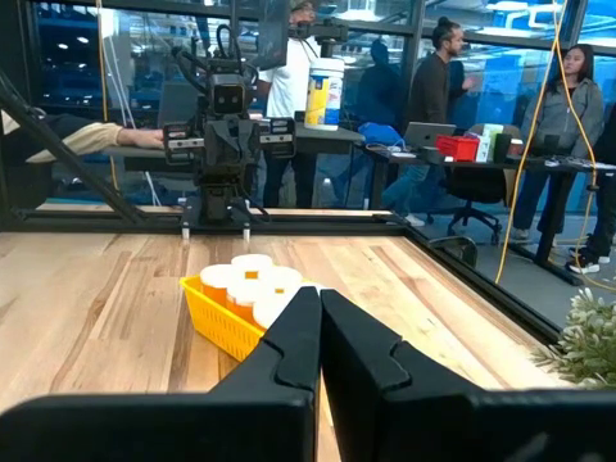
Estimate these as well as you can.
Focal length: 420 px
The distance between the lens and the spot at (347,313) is 0.3 feet.
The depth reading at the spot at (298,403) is 0.1 feet.
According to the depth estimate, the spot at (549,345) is 1.6 feet from the camera.
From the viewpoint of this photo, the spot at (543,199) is 10.9 feet away.
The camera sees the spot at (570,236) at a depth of 10.9 feet.
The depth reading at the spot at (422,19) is 11.0 feet.
